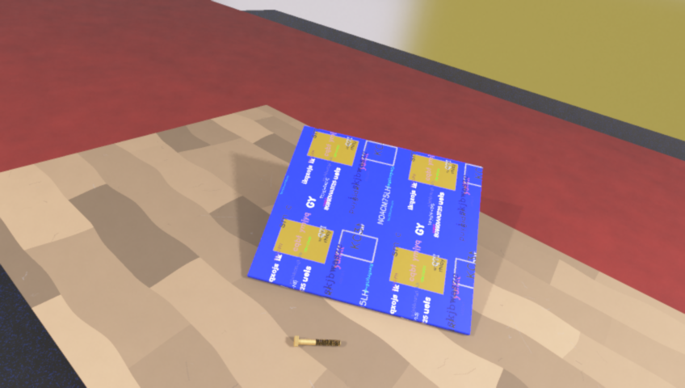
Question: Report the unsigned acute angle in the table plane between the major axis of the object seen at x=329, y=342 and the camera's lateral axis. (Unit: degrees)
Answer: 3

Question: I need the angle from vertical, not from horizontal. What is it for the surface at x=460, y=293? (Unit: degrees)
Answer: 62

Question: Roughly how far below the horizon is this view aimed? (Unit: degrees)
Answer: 34

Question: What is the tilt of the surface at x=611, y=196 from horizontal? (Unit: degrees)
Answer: 0

